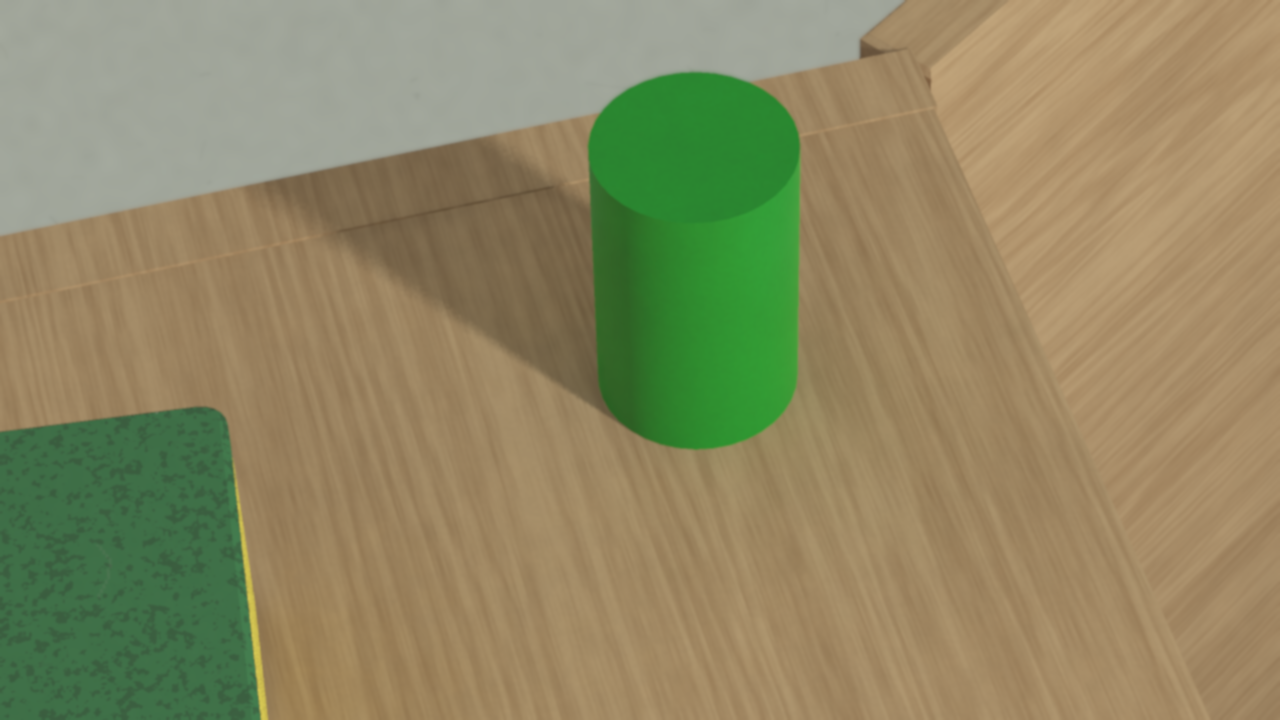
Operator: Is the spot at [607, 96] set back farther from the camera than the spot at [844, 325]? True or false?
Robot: true
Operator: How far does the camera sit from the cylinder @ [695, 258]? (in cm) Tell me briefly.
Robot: Close to 53.2cm.
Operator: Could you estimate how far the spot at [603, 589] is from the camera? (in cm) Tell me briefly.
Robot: I'd estimate 54.5cm.
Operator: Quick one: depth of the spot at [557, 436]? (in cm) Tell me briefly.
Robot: The depth is 56.4cm.
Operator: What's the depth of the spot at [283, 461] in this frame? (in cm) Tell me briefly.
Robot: I'd say 56.2cm.
